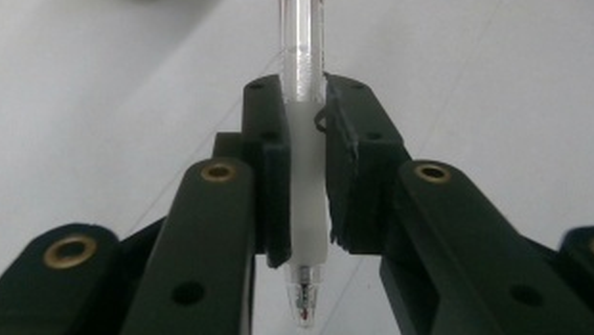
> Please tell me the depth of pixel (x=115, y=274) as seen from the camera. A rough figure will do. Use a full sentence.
The picture puts pixel (x=115, y=274) at a depth of 62 mm.
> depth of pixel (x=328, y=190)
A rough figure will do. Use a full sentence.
The z-distance from the camera to pixel (x=328, y=190) is 104 mm.
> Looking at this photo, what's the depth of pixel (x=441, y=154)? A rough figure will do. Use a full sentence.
The distance from the camera to pixel (x=441, y=154) is 208 mm.
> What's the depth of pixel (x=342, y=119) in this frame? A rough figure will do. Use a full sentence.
The range from the camera to pixel (x=342, y=119) is 94 mm.
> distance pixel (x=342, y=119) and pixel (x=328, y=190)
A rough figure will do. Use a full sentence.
Measured point to point, pixel (x=342, y=119) and pixel (x=328, y=190) are 19 mm apart.
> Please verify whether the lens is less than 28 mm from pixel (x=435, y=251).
No.
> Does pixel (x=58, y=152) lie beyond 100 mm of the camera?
Yes.
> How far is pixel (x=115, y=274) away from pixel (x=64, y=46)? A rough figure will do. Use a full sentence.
In the real scene, pixel (x=115, y=274) and pixel (x=64, y=46) are separated by 208 mm, point to point.
